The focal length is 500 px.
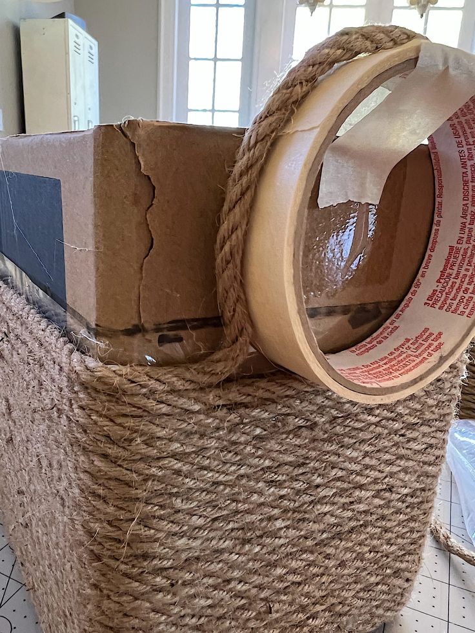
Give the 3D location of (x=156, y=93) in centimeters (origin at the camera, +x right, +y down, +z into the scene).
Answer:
(-48, -132, 299)

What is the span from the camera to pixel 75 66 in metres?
2.42

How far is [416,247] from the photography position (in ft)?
1.54

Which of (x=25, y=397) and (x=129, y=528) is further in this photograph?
(x=25, y=397)

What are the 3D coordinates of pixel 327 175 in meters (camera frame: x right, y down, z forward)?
(0.06, -0.10, 0.36)

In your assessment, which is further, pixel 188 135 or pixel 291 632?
pixel 291 632

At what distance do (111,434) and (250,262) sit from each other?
0.15m

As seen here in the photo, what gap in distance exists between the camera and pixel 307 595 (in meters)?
0.49

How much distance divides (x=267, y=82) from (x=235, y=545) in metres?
0.40

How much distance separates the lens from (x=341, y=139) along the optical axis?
0.36 metres

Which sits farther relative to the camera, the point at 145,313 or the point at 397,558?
the point at 397,558

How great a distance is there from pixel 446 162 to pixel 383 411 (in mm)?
235

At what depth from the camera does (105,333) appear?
347mm

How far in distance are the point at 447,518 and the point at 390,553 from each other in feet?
0.90

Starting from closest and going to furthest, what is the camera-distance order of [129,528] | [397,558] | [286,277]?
[286,277]
[129,528]
[397,558]

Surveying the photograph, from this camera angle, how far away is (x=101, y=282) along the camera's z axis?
0.33 metres

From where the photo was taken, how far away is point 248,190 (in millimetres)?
332

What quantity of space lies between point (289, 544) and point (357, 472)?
0.09 meters

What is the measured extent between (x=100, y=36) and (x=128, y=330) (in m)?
3.18

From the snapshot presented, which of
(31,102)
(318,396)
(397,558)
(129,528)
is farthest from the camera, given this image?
(31,102)

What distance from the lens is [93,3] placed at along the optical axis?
9.55 ft

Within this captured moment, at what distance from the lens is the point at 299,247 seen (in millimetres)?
312

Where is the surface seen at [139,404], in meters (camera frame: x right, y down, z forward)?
(-0.07, 0.06, 0.35)
